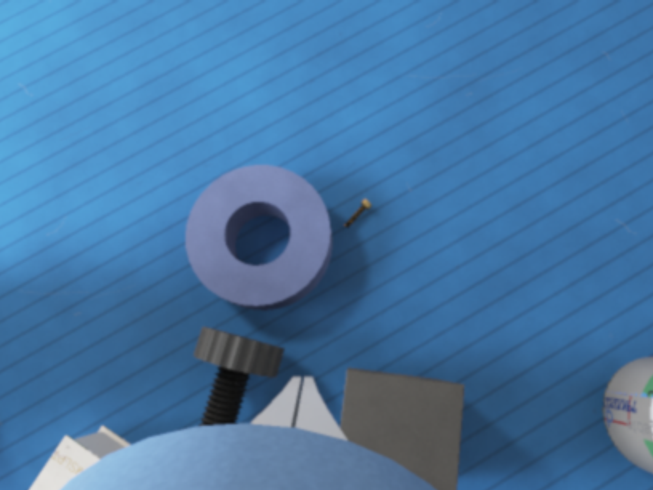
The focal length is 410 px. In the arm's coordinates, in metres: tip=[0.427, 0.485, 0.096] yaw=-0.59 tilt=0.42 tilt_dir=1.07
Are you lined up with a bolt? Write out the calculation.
Bolt: at (228, 380)
Spot straight below the gripper: (321, 374)
Offset right in the image ≈ -0.039 m
Offset up in the image ≈ -0.002 m
Image right, in the arm's axes = (cos(yaw), sin(yaw)) = (cos(-0.59), sin(-0.59)) = (0.831, -0.556)
Image up, in the arm's axes = (-sin(yaw), cos(yaw)) = (0.556, 0.831)
Move = offset right × image right + offset up × image up = -0.039 × (0.831, -0.556) + (-0.002) × (0.556, 0.831) = (-0.034, 0.020) m
Goal = tip + move = (0.427, 0.485) + (-0.034, 0.020) = (0.393, 0.505) m
Distance to move = √((-0.034)² + 0.020²) = 0.039 m
Lined up (within 0.02 m)? 0.039 ≥ 0.02, so no
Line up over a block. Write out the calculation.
Block: at (407, 423)
Spot straight below the gripper: (321, 374)
Offset right in the image ≈ 0.036 m
Offset up in the image ≈ -0.017 m
Image right, in the arm's axes = (cos(yaw), sin(yaw)) = (cos(-0.59), sin(-0.59)) = (0.831, -0.556)
Image up, in the arm's axes = (-sin(yaw), cos(yaw)) = (0.556, 0.831)
Move = offset right × image right + offset up × image up = 0.036 × (0.831, -0.556) + (-0.017) × (0.556, 0.831) = (0.020, -0.034) m
Goal = tip + move = (0.427, 0.485) + (0.020, -0.034) = (0.447, 0.451) m
Distance to move = √(0.020² + (-0.034)²) = 0.039 m
Lined up to begin with (within 0.02 m)? 0.039 ≥ 0.02, so no
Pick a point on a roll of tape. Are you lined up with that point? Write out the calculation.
Roll of tape: at (248, 204)
Spot straight below the gripper: (321, 374)
Offset right in the image ≈ -0.035 m
Offset up in the image ≈ 0.081 m
Image right, in the arm's axes = (cos(yaw), sin(yaw)) = (cos(-0.59), sin(-0.59)) = (0.831, -0.556)
Image up, in the arm's axes = (-sin(yaw), cos(yaw)) = (0.556, 0.831)
Move = offset right × image right + offset up × image up = -0.035 × (0.831, -0.556) + 0.081 × (0.556, 0.831) = (0.016, 0.087) m
Goal = tip + move = (0.427, 0.485) + (0.016, 0.087) = (0.443, 0.572) m
Distance to move = √(0.016² + 0.087²) = 0.088 m
Lined up (within 0.02 m)? 0.088 ≥ 0.02, so no
